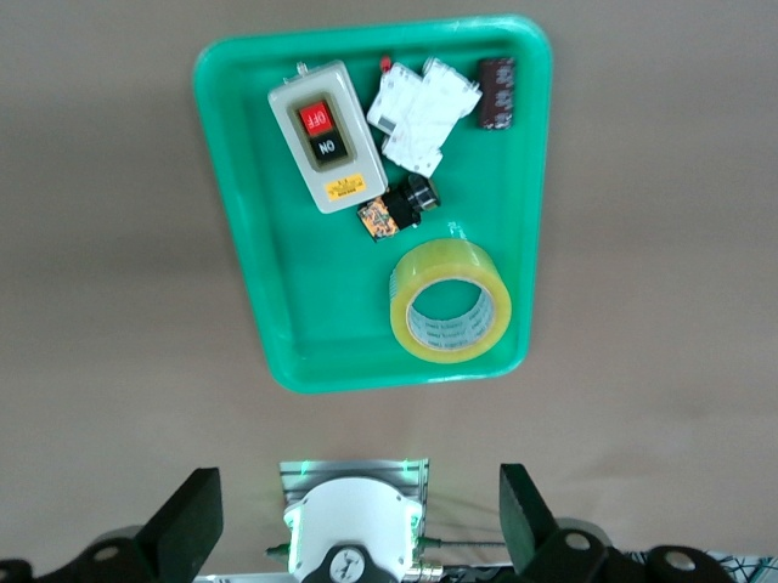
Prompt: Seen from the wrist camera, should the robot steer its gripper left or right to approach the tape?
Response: right

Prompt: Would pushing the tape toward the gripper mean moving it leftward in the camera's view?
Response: yes

